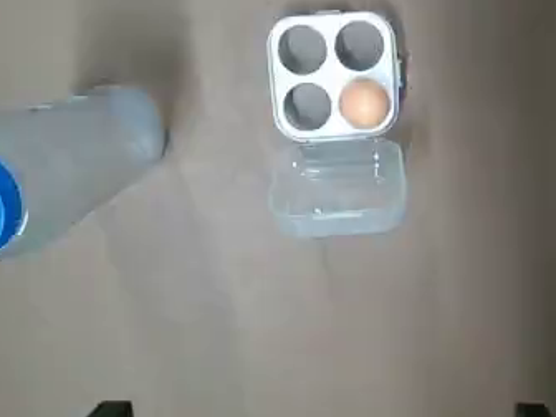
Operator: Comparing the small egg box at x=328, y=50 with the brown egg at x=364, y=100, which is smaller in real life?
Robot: the brown egg
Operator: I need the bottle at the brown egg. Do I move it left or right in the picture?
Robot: right
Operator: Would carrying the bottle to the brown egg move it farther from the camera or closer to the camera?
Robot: farther
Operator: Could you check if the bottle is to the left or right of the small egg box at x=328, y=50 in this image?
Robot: left
